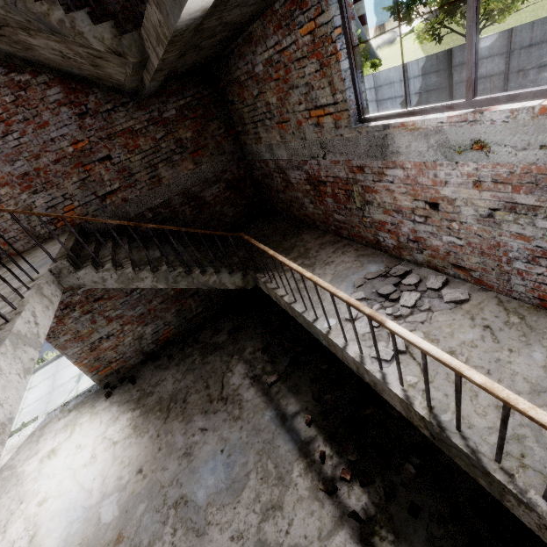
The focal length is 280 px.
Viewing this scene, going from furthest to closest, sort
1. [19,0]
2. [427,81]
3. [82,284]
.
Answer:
[427,81] → [82,284] → [19,0]

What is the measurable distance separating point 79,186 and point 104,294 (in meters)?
2.30

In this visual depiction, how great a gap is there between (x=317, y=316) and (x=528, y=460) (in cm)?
217

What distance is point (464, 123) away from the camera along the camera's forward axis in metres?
2.38

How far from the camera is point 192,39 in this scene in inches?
132

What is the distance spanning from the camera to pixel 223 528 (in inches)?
146

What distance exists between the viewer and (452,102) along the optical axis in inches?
98.4

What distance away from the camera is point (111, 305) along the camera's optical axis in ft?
20.8

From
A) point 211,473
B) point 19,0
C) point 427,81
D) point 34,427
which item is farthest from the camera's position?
point 427,81

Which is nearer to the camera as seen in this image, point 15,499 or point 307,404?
point 307,404

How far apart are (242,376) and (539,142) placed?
17.5 feet

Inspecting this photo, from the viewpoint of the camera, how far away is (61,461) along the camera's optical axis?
551cm

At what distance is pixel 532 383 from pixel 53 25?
5.53 m

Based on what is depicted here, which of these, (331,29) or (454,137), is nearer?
(454,137)

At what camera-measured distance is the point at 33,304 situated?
2825mm

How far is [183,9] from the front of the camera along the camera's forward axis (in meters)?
2.01

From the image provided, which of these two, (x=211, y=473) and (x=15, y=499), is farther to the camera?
(x=15, y=499)

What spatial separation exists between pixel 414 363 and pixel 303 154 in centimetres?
352

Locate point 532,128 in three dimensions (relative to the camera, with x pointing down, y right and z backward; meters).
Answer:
(-1.04, 1.86, -2.03)

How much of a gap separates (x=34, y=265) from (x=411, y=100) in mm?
23302

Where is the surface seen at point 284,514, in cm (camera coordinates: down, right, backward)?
(308, 14, -360)

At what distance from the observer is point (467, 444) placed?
206 cm

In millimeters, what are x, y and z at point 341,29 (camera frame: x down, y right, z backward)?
(-2570, 719, -2969)
